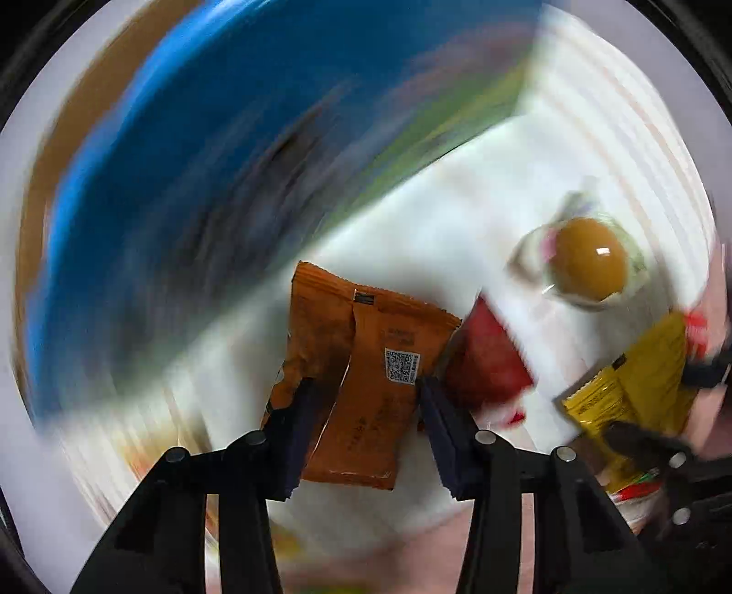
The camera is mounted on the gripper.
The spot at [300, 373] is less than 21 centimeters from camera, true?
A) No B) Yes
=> B
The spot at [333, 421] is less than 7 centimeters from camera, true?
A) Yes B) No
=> B
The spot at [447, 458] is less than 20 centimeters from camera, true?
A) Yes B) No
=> A
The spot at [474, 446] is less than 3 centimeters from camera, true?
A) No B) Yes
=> A
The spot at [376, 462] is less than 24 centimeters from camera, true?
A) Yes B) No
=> A
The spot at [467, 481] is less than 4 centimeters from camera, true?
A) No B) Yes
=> A
